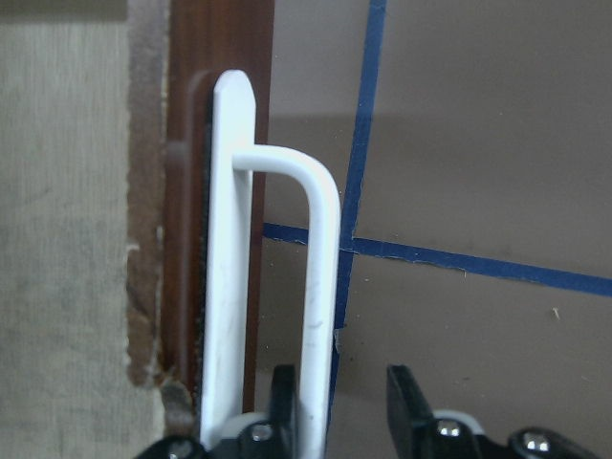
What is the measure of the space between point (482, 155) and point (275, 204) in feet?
0.413

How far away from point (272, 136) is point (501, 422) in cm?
21.8

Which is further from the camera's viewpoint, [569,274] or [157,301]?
[569,274]

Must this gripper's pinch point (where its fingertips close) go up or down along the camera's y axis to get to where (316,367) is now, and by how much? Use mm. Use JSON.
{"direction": "up", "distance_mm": 19}

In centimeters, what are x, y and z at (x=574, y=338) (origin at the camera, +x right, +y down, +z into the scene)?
(14.5, 5.8, 24.1)

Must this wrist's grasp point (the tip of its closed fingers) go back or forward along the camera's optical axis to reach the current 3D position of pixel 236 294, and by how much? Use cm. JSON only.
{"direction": "back", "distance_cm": 3.6}

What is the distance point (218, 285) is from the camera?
119 mm

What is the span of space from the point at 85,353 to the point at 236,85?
0.132m

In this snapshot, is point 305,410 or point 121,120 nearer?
point 305,410

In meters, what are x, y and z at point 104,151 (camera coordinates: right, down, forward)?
(-0.079, -0.031, 0.174)

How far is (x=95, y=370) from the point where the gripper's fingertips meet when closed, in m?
0.103

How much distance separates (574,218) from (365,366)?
145mm

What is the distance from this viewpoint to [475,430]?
0.374 ft

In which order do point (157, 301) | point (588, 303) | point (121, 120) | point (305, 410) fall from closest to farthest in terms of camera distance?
point (157, 301), point (305, 410), point (121, 120), point (588, 303)

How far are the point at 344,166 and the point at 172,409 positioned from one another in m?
0.183

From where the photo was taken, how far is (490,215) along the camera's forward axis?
0.249m

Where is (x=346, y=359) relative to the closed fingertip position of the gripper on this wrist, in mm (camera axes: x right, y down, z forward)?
(12, 22, 117)

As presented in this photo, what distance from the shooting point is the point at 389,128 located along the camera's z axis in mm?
261

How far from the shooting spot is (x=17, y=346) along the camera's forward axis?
0.191 metres

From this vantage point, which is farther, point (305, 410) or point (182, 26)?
point (305, 410)

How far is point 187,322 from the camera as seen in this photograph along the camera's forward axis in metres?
0.114

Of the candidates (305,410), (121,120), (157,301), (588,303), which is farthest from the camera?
(588,303)

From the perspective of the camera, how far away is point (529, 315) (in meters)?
0.246

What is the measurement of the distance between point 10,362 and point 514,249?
0.255m

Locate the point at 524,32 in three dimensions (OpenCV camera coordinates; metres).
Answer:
(0.117, -0.107, 0.238)

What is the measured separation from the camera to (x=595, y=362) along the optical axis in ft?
0.782

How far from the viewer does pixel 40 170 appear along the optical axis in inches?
7.10
